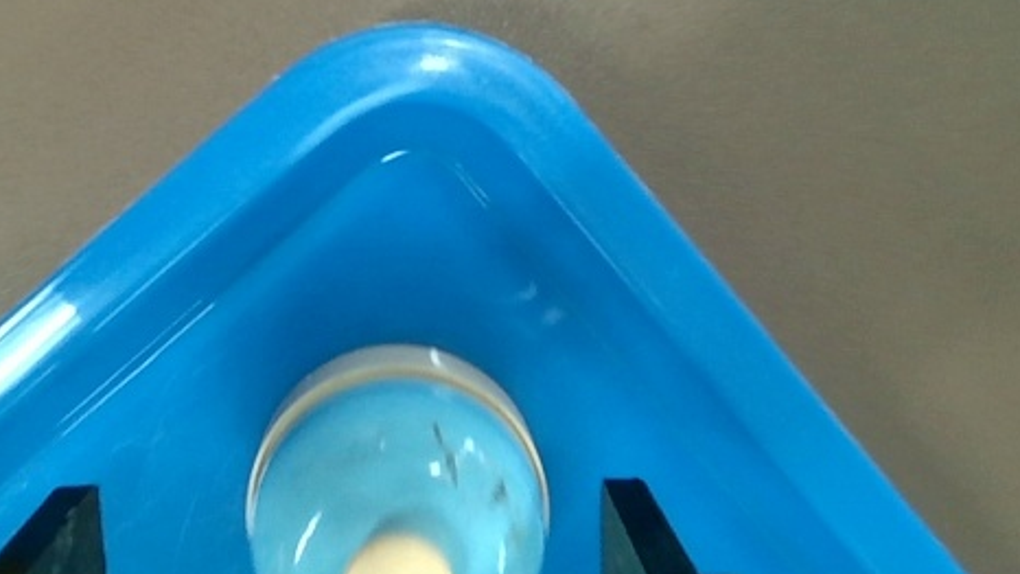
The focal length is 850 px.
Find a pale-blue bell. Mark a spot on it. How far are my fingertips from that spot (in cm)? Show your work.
Where the fingertips would meet: at (351, 498), depth: about 16.4 cm
Pale-blue bell: at (399, 540), depth: about 15.4 cm
Ahead = object depth - fingertip depth = 15.4 - 16.4 = -1.0 cm
Right of the fingertips: about 0.9 cm
Down from the fingertips: about 0.4 cm
Straight-line distance = sqrt(ahead^2 + right^2 + down^2) = sqrt((-1.0)^2 + 0.9^2 + 0.4^2) = 1.4 cm
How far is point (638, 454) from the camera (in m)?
0.188
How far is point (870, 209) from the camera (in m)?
0.188
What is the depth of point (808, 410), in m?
0.160
